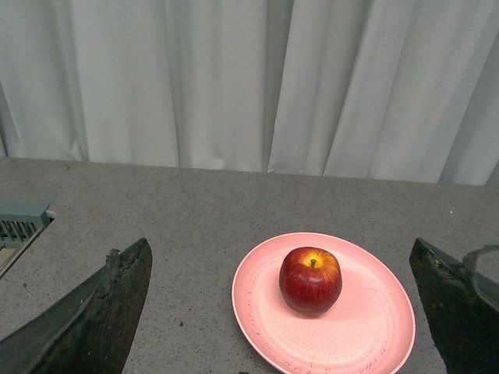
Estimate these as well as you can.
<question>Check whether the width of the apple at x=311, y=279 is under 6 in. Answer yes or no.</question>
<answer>yes</answer>
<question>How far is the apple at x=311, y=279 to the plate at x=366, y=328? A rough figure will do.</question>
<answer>4 in</answer>
